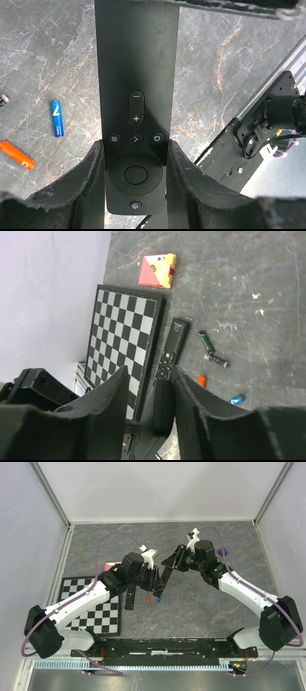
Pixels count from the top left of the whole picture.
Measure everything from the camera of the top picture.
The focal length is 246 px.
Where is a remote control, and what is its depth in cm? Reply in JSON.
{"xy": [136, 69], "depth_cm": 11.9}
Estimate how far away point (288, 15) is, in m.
0.074
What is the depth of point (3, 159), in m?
0.266
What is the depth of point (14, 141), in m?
0.270
